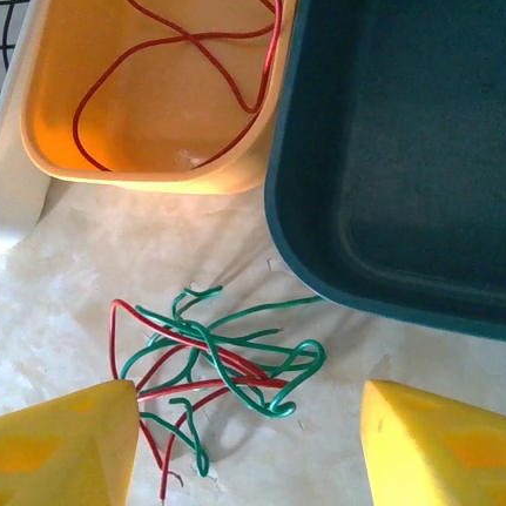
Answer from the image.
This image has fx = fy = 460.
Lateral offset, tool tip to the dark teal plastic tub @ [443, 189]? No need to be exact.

10 cm to the right

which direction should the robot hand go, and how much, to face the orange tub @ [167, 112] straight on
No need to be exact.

5 cm to the left, 1 cm up

